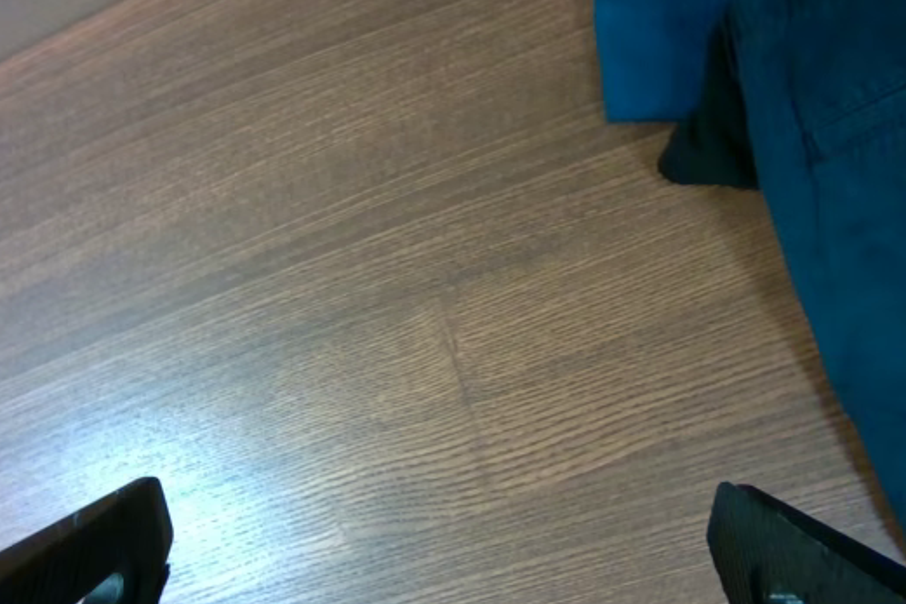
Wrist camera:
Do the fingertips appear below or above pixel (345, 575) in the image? In the image, the fingertips are above pixel (345, 575).
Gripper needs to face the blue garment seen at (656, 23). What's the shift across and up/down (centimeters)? Correction is 10.0 centimeters to the right and 8.1 centimeters up.
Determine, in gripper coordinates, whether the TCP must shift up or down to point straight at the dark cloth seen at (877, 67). To aim directly at the dark cloth seen at (877, 67), the end effector must shift, in its own frame, up.
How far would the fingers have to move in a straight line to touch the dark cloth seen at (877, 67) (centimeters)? Roughly 24.8 centimeters.
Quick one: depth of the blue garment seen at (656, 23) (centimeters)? Approximately 28.0 centimeters.
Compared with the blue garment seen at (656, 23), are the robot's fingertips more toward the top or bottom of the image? The robot's fingertips are nearer the bottom of the image than the blue garment seen at (656, 23).
